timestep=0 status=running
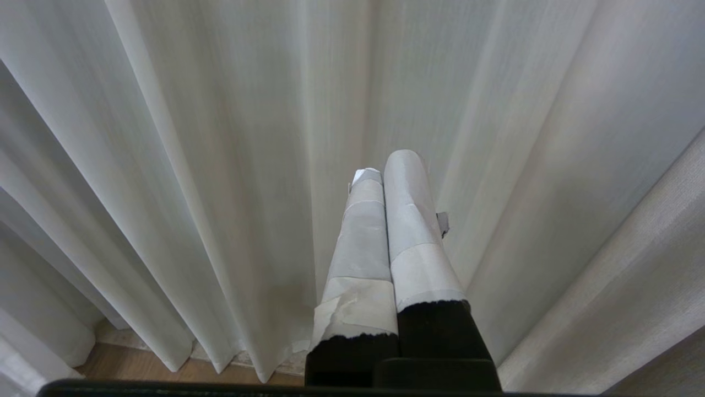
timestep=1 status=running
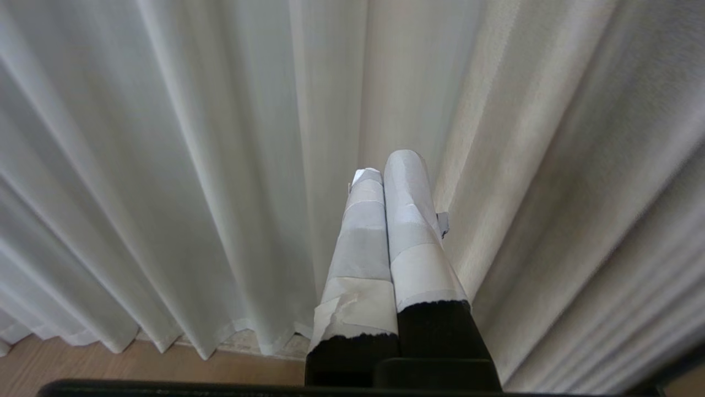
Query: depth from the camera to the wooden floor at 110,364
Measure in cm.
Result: Close to 107.1 centimetres.
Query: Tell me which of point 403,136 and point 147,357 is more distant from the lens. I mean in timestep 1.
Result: I think point 147,357.
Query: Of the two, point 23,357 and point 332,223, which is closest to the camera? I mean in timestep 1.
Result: That would be point 332,223.
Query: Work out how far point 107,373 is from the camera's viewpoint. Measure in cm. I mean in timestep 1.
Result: 104.6 centimetres from the camera.
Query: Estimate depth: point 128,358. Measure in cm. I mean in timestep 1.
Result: I'd estimate 108.1 centimetres.
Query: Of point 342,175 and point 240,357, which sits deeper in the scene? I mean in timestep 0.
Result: Point 240,357, it's more distant.
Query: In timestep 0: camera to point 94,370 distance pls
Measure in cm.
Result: Approximately 105.0 centimetres.
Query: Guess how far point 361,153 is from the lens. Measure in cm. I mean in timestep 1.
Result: Somewhere near 51.2 centimetres.
